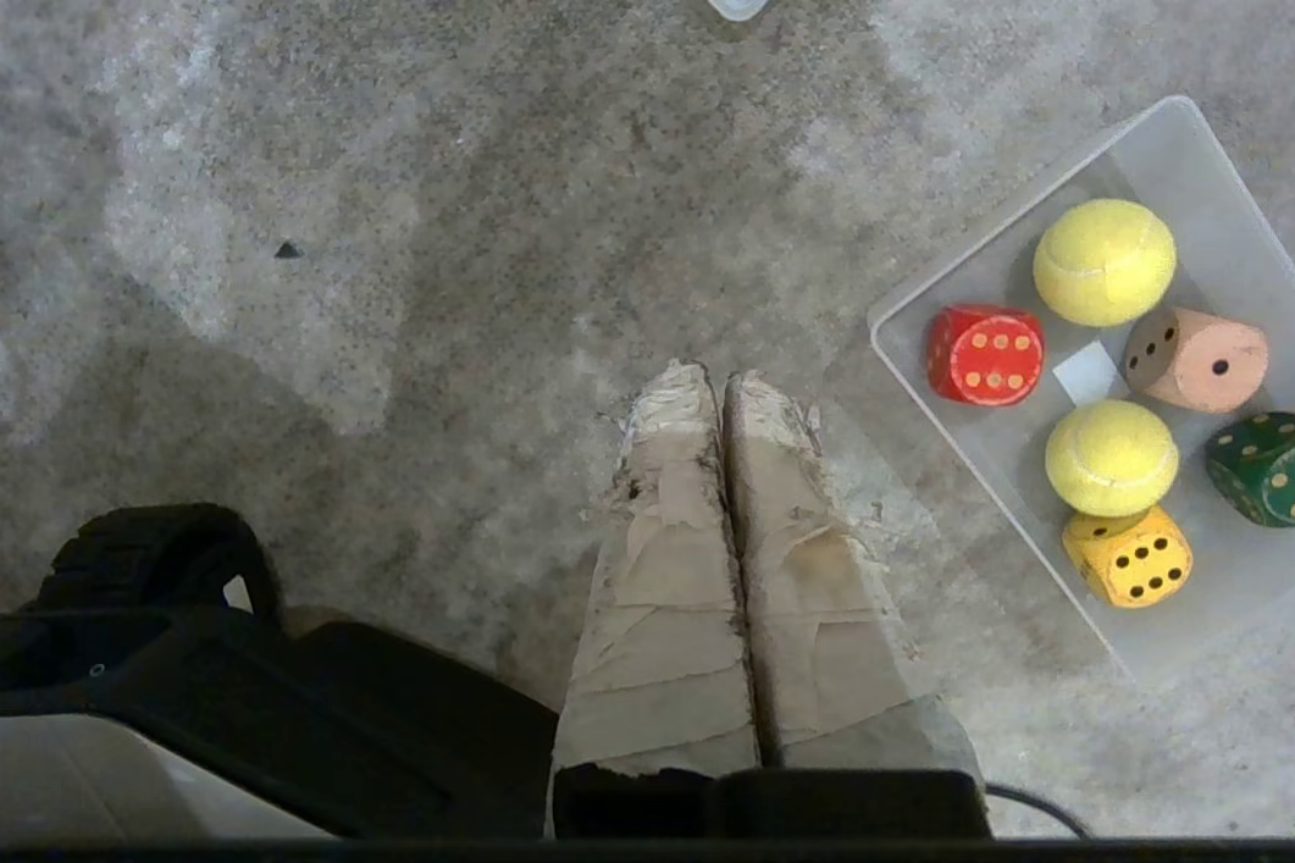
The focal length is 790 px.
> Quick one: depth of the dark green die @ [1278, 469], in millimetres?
406mm
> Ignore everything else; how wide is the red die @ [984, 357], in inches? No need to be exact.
2in
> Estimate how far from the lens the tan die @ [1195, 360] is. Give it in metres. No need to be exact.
0.40m
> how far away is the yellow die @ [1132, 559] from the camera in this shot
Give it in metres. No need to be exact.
0.42m
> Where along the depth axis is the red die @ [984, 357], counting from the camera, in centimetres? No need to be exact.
40cm
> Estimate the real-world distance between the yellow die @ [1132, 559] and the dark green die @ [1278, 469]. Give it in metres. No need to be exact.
0.09m
